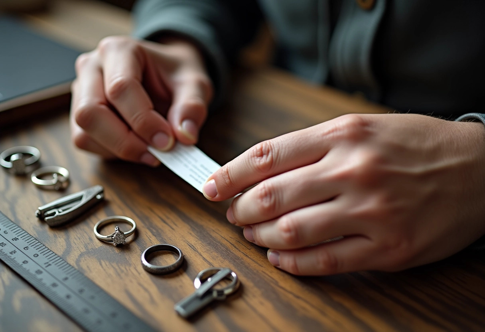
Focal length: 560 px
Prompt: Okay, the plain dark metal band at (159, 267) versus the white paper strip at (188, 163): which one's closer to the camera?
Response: The plain dark metal band, it seems.

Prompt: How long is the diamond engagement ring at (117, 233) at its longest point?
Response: I make the diamond engagement ring at (117, 233) about 21 millimetres.

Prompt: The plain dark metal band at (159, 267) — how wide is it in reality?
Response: Probably around 19 millimetres.

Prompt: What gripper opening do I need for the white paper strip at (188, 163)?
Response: Close to 19 millimetres.

